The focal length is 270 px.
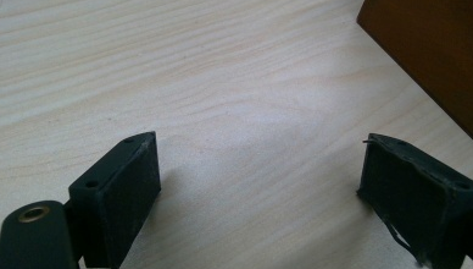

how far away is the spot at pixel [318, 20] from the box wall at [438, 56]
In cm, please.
About 6.2 centimetres.
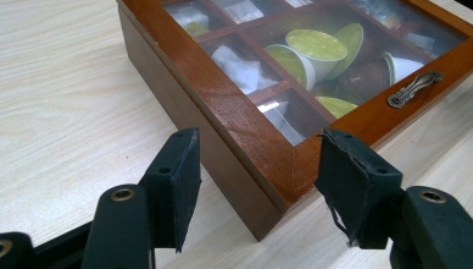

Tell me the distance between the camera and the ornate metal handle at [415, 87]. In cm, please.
About 16.8 centimetres.
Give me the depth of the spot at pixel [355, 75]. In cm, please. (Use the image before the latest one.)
About 12.7 centimetres.
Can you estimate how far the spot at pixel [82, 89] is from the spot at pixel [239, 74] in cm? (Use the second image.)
About 13.2 centimetres.
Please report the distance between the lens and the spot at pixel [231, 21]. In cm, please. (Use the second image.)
About 20.6 centimetres.
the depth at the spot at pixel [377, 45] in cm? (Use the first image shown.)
About 13.7 centimetres.
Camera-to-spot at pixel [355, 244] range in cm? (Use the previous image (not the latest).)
About 9.1 centimetres.
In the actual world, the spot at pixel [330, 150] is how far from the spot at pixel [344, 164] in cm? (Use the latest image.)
About 0.9 centimetres.
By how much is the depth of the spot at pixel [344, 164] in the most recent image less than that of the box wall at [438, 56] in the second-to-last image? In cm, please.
2.9 centimetres.
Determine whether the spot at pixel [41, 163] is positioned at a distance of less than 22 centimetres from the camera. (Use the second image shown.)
Yes.
